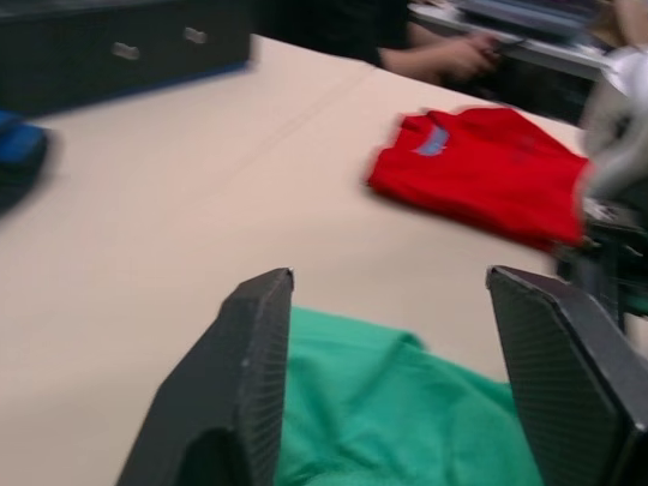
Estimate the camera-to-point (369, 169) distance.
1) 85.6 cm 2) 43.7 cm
2

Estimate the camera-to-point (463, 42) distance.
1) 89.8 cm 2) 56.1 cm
1

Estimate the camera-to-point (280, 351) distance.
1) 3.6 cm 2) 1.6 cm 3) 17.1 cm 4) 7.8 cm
4

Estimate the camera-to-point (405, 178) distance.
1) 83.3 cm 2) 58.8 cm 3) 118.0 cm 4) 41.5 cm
4

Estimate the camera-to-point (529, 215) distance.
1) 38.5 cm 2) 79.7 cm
1

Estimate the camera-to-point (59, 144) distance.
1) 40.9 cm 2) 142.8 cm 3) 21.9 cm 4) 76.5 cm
1

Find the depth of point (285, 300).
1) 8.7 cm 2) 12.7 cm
1

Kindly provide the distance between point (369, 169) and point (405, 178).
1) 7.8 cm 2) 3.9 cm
2

